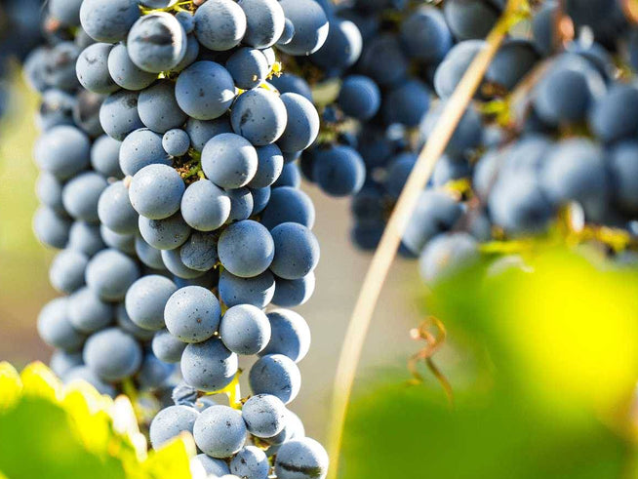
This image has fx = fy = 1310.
| the single grape near 578,176 physical width | 0.014m |
| distance from camera to the grape cluster near 87,235 | 0.346m |
